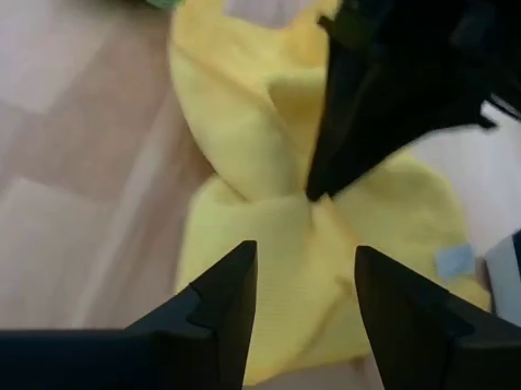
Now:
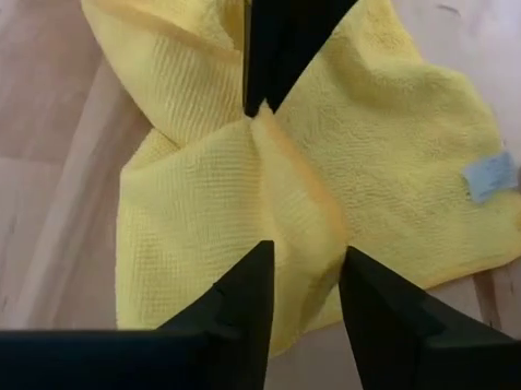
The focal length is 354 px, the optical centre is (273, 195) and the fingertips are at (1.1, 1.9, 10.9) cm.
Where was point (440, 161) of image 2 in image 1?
[419, 243]
